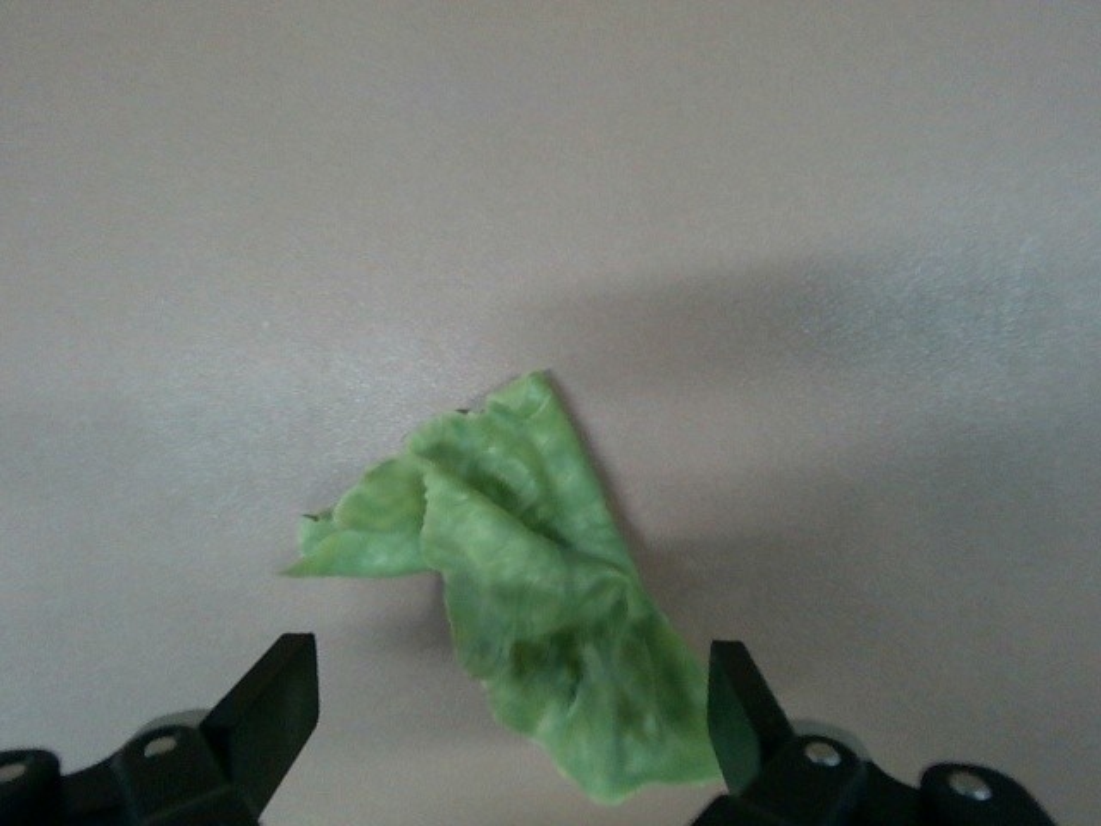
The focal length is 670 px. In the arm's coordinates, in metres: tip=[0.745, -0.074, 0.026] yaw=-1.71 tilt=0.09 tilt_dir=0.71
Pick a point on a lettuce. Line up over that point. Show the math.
Lettuce: at (516, 587)
Where the gripper would land: (518, 658)
Gap right in the image ≈ 0.000 m
Gap up in the image ≈ 0.019 m
Image right, in the arm's axes = (cos(yaw), sin(yaw)) = (cos(-1.71), sin(-1.71)) = (-0.139, -0.990)
Image up, in the arm's axes = (-sin(yaw), cos(yaw)) = (0.990, -0.139)
Move = gap right × image right + gap up × image up = 0.000 × (-0.139, -0.990) + 0.019 × (0.990, -0.139) = (0.019, -0.003) m
Target = tip + move = (0.745, -0.074) + (0.019, -0.003) = (0.764, -0.077) m
Length of the move = √(0.019² + (-0.003)²) = 0.019 m
Lined up already (within 0.02 m)? 0.019 < 0.02, so yes
